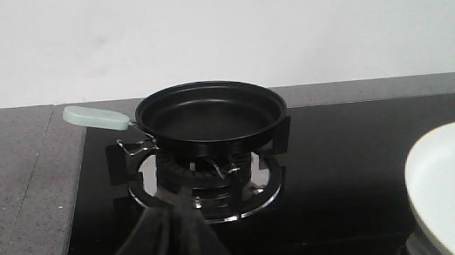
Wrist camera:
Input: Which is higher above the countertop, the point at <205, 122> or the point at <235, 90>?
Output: The point at <235, 90>.
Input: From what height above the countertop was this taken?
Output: 11 inches.
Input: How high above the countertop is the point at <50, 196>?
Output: 0 inches.
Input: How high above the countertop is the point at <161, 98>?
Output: 3 inches.
